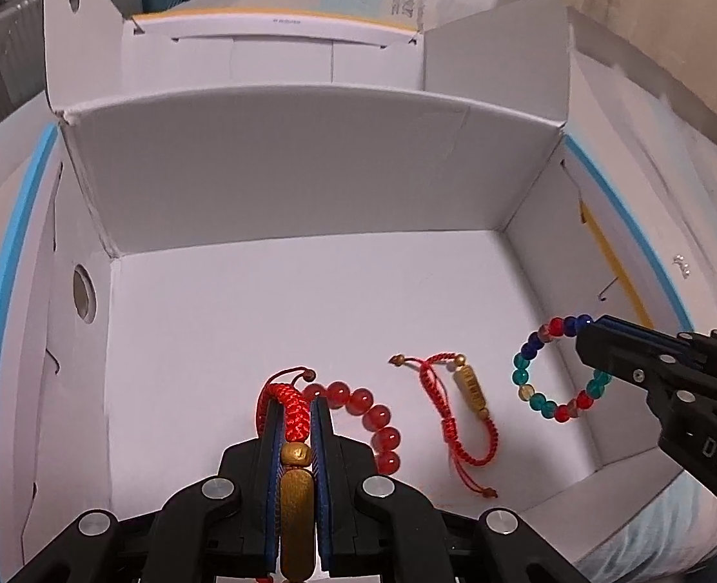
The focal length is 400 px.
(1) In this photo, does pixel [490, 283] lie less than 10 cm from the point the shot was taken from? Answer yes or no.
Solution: no
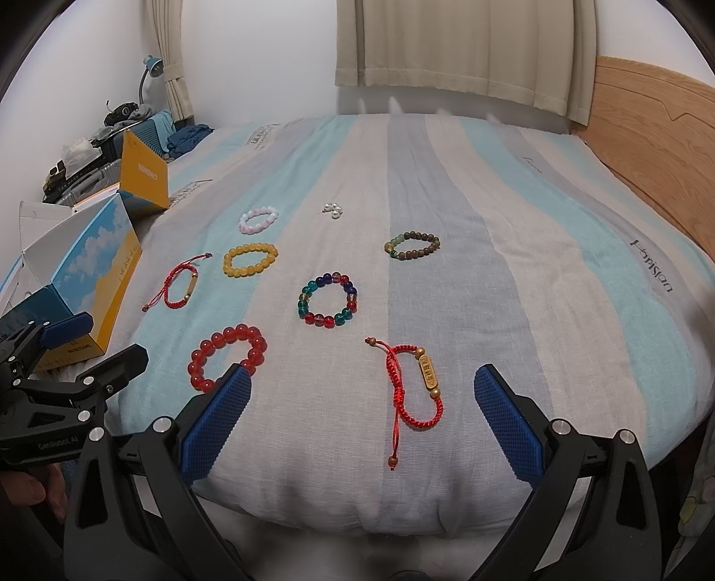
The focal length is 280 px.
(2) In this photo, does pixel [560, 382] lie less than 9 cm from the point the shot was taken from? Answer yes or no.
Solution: no
